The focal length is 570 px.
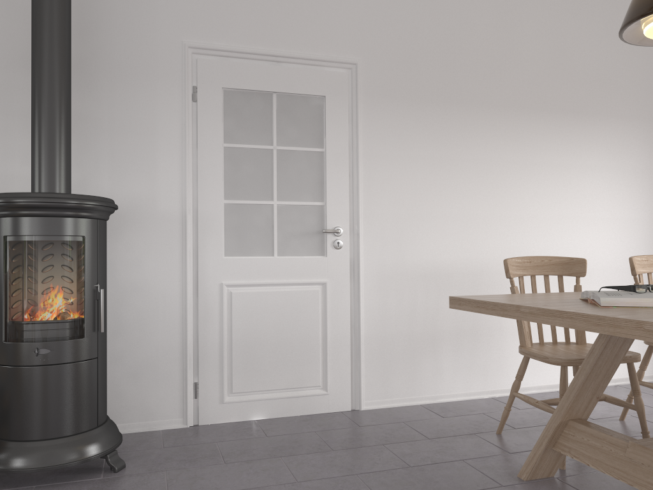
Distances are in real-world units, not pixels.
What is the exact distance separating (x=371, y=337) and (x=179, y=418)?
1.17 meters

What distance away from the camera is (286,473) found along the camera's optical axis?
237 centimetres

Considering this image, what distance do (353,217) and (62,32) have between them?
5.80ft

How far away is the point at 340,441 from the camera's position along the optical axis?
9.10 ft

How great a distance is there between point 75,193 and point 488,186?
96.3 inches

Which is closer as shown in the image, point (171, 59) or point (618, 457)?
point (618, 457)

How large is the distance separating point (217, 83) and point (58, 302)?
1.48 m

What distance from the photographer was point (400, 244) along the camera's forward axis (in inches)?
136

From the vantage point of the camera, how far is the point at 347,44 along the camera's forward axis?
3368 mm

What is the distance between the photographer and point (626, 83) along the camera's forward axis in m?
4.01

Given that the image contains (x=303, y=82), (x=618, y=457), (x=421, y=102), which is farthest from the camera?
(x=421, y=102)

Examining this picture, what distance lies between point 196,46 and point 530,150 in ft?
7.27

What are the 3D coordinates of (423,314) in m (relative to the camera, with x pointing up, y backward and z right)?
(-0.43, -3.48, 0.60)

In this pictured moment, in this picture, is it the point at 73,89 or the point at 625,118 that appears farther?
the point at 625,118

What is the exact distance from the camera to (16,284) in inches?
90.2

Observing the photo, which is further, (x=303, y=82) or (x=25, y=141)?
(x=303, y=82)

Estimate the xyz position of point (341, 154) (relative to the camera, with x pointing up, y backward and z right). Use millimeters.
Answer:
(534, -3349, 89)

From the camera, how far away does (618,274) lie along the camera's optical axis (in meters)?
3.95

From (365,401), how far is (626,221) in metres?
2.27

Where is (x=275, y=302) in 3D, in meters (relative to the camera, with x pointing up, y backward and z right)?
(-0.33, -3.20, -0.29)

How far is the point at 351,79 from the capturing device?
3397 mm

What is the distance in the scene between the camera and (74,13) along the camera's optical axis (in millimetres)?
2912

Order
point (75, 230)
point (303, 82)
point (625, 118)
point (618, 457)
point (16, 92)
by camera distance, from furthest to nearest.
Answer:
point (625, 118) → point (303, 82) → point (16, 92) → point (75, 230) → point (618, 457)
